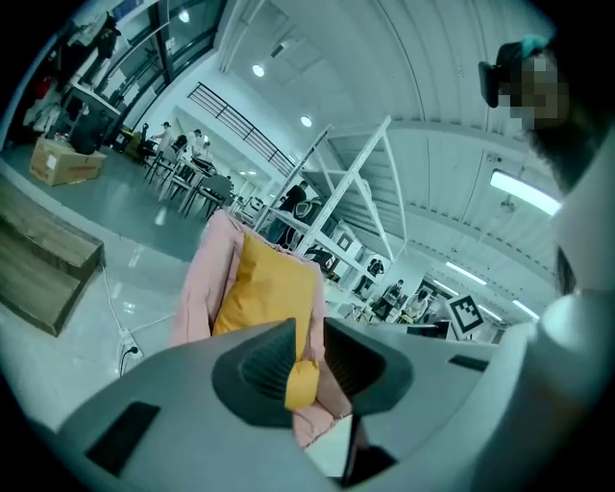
Between the spot at pixel column 243, row 347 and the spot at pixel column 308, row 346, the lens is nearest to the spot at pixel column 243, row 347.
The distance from the spot at pixel column 357, row 141 to the spot at pixel column 310, row 362 is 1.444 meters.
The distance of the spot at pixel column 194, row 278 from the spot at pixel column 243, row 347 is about 0.376 meters.
A string stretched from the spot at pixel column 315, row 332 to the spot at pixel column 308, row 346 would measure 0.072 meters.
The spot at pixel column 357, row 141 is at a depth of 0.970 meters.
